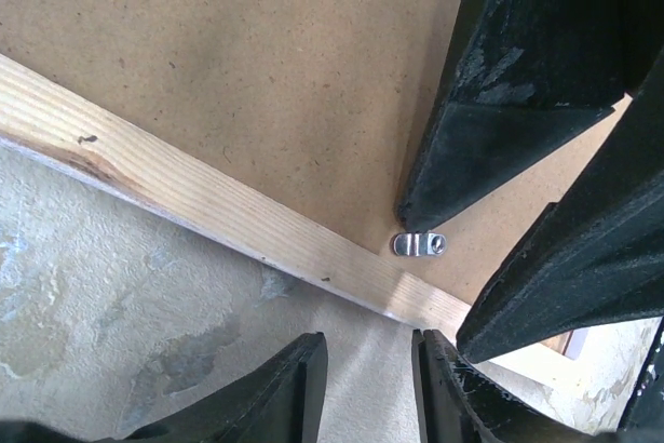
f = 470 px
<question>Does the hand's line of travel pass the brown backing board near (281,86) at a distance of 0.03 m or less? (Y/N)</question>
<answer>N</answer>
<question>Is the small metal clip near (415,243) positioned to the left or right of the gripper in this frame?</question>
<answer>My answer: right.</answer>
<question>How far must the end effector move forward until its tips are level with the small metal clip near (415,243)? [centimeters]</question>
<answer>Estimated 2.9 cm.</answer>
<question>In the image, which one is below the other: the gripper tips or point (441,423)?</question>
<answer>In the image, point (441,423) is below the gripper tips.</answer>
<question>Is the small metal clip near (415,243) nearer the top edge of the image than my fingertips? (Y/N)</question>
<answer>Y.</answer>
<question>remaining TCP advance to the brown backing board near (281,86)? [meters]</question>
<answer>0.037 m forward.</answer>
